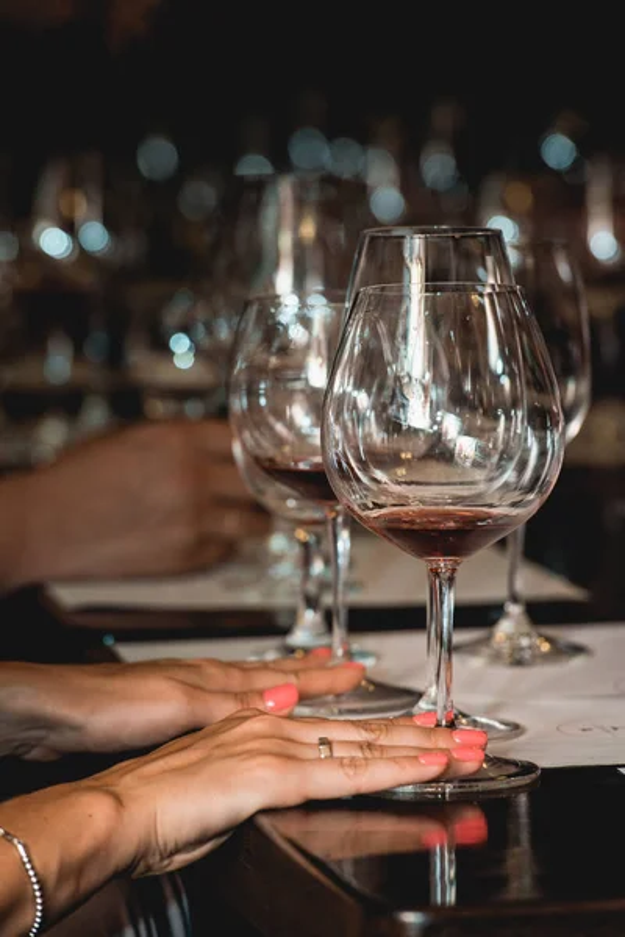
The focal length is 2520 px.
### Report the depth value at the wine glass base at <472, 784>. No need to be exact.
41 inches

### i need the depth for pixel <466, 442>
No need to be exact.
42 inches

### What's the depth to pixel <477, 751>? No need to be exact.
41 inches

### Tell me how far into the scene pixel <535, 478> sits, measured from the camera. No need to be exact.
42 inches

